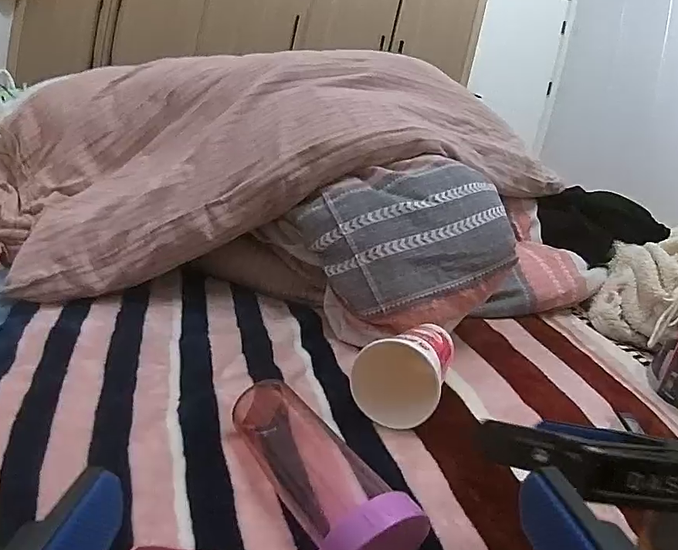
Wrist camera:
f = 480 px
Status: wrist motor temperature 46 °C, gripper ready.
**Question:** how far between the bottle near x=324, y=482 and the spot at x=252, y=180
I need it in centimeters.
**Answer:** 37.7

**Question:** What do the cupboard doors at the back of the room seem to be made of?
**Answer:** They seem to be made of light brown wood or a wood-look board.

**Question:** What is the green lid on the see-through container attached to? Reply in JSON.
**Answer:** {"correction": "The lid is purple, not green", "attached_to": "a see-through pink container"}

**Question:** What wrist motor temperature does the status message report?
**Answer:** 46 °C

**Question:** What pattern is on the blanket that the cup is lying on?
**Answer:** It has bold stripes in pink, dark blue, white and dark red.

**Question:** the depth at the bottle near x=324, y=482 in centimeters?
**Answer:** 27.8

